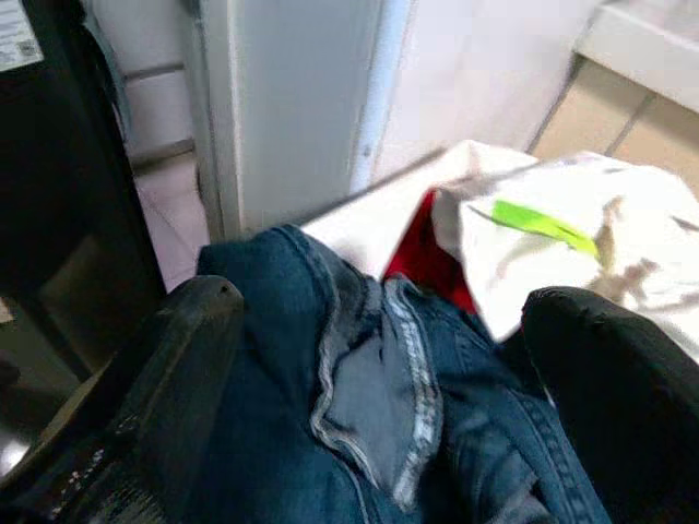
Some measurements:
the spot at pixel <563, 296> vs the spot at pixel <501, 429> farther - The spot at pixel <501, 429>.
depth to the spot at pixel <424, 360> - 23.4 centimeters.
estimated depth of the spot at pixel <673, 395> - 6.1 centimeters.
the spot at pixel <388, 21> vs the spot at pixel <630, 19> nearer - The spot at pixel <388, 21>.
